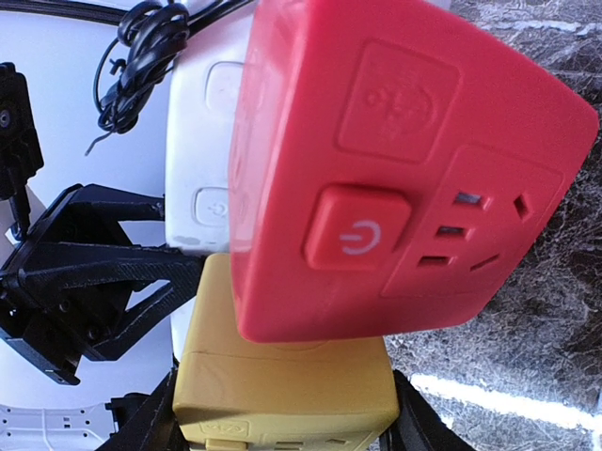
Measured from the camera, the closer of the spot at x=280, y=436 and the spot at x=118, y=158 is the spot at x=280, y=436.
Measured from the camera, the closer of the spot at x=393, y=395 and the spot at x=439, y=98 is the spot at x=439, y=98.
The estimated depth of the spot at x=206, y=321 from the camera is 8.6 centimeters.
